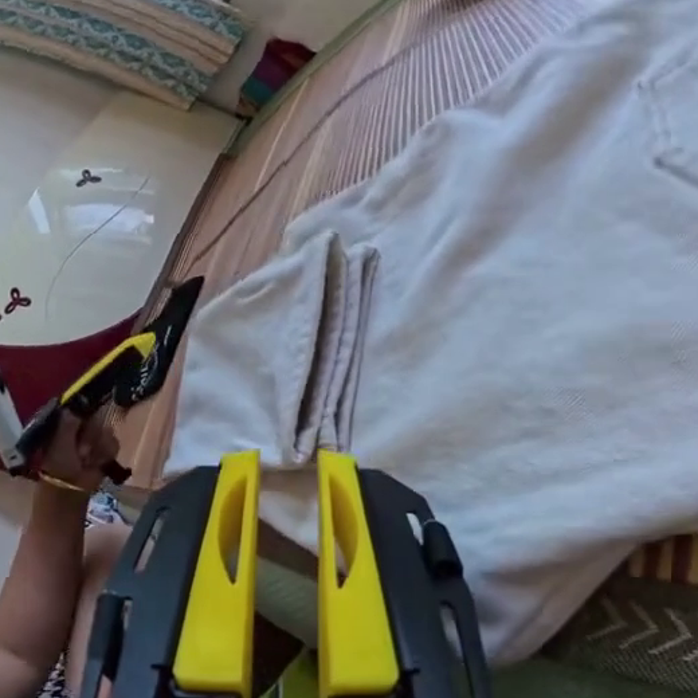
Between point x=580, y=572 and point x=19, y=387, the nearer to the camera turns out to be point x=580, y=572.
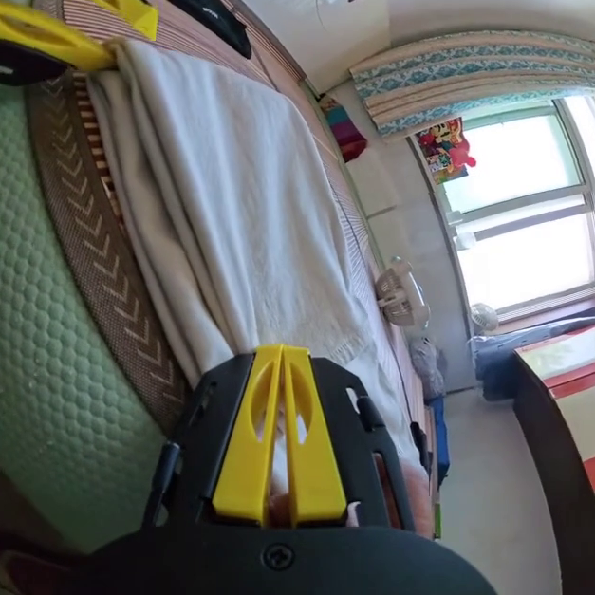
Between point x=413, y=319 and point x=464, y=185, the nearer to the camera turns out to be point x=413, y=319.
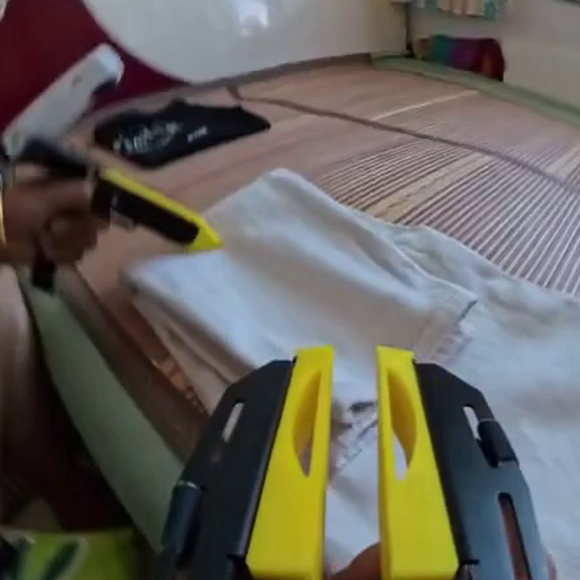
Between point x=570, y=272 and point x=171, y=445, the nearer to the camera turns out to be point x=171, y=445.
